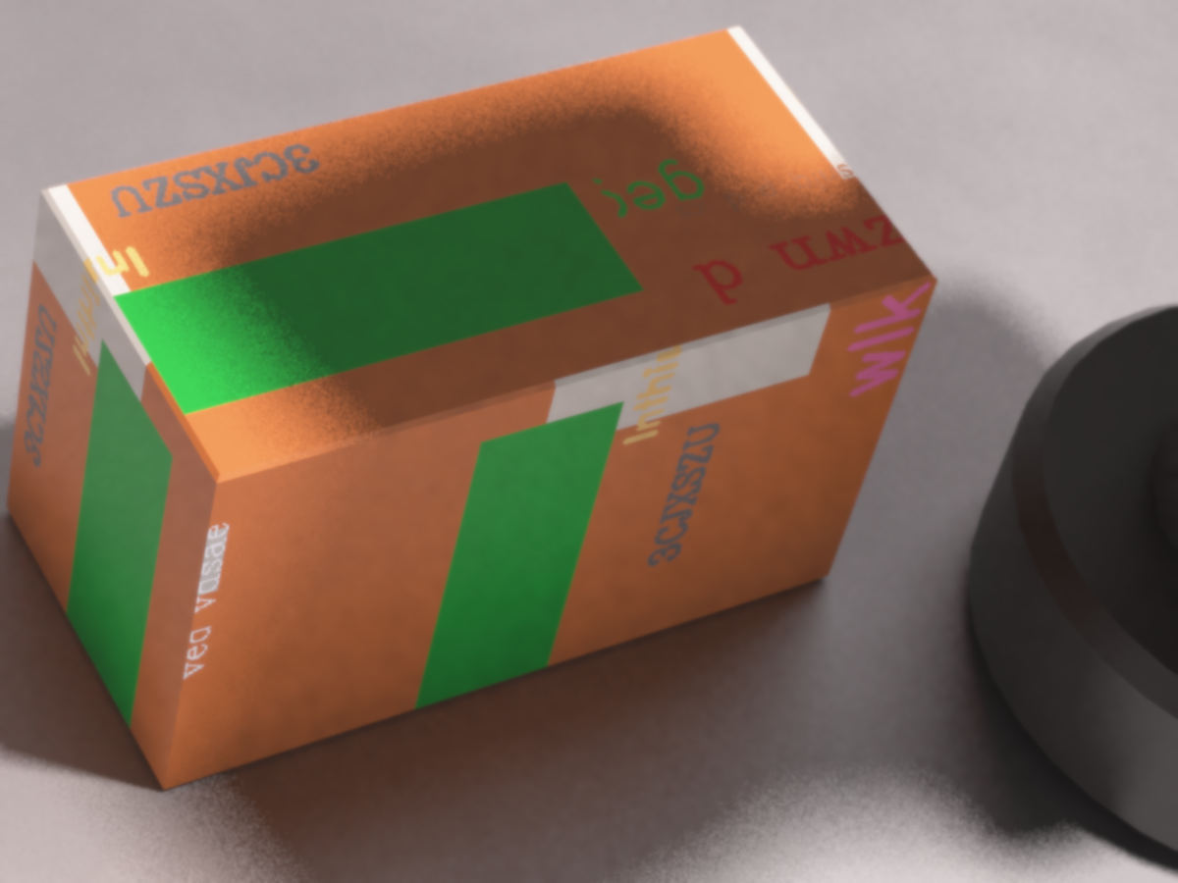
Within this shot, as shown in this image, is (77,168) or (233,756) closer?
(233,756)

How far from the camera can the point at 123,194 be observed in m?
0.53

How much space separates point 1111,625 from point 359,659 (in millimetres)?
118

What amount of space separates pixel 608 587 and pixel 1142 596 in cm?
8.5

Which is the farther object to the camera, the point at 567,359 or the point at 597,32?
the point at 597,32

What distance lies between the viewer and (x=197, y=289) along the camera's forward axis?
20.51 inches

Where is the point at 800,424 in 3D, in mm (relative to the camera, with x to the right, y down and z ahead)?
(33, -3, 564)

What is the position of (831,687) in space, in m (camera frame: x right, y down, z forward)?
(0.040, 0.040, 0.590)

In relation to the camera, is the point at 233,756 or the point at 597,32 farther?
the point at 597,32

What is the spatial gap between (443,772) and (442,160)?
9.6 cm

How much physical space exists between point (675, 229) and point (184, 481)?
9.0 centimetres

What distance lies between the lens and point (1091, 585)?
22.36 inches

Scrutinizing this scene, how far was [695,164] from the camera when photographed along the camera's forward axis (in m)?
0.56

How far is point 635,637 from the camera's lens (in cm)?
58.8

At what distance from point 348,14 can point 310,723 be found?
0.575 feet

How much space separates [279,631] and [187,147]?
14.2 cm

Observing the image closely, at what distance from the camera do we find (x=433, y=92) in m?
0.67

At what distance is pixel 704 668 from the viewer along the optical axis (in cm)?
58.7

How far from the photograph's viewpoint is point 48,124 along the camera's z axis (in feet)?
2.11

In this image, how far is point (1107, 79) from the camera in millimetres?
709

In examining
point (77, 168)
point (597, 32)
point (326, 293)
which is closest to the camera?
point (326, 293)

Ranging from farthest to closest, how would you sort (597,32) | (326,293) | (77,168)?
(597,32)
(77,168)
(326,293)

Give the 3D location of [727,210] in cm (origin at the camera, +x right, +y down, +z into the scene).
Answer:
(2.1, -3.6, 55.4)
